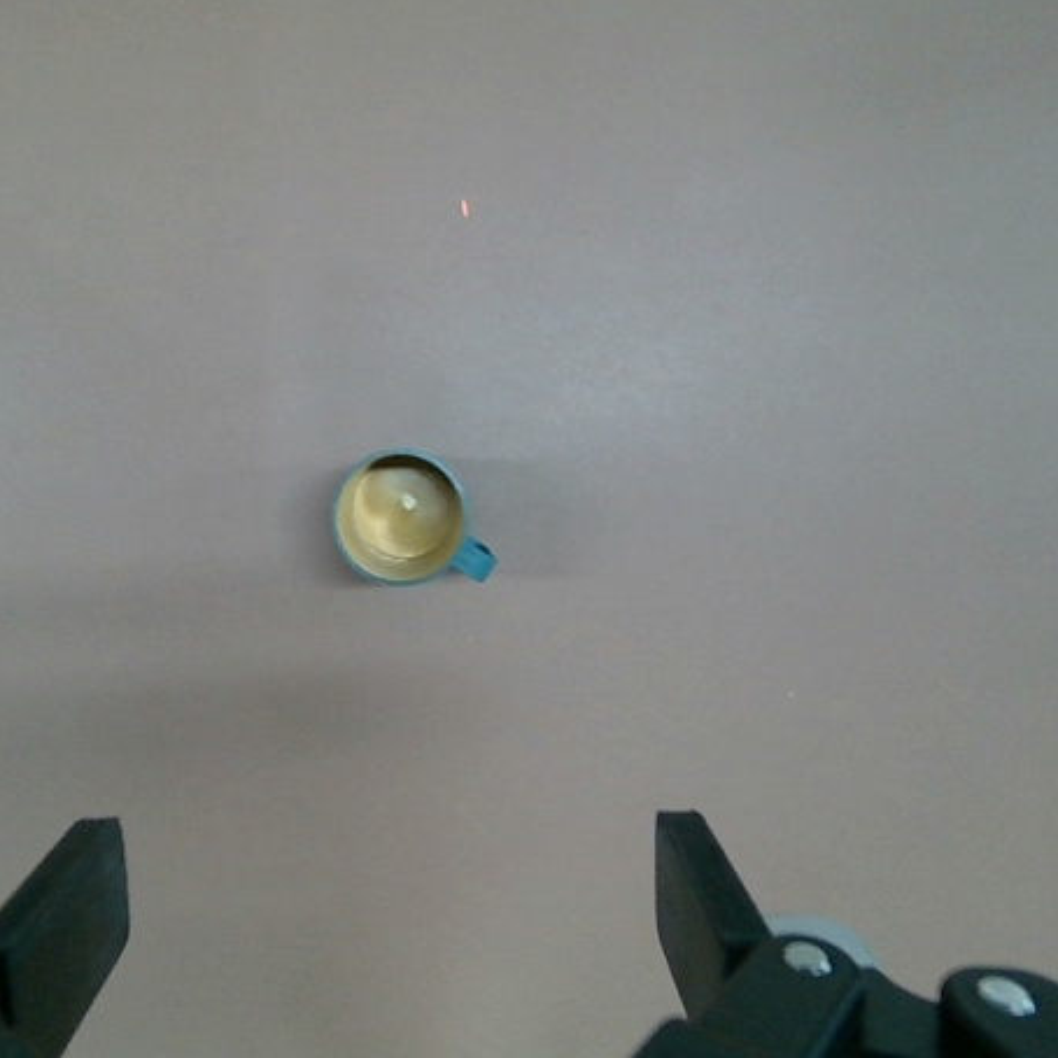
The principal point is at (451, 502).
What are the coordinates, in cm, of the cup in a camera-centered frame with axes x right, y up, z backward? -3.4, -0.9, -62.4
